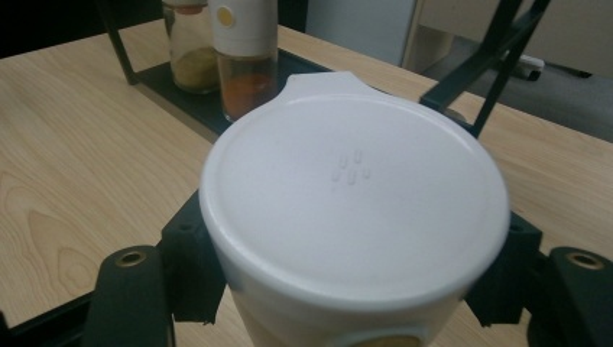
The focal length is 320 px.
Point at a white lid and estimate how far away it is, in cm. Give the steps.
Location: (243, 18)
Edge pixels: (213, 28), (276, 28)
Size in the image = 276 − 213 = 63 px
True size ≈ 5.5 cm
Distance = focal length × true size / size in the image = 320 × 5.5 / 63 = 27.9 cm
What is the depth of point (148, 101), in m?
0.397
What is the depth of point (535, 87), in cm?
182.5
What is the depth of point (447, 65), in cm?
198.6
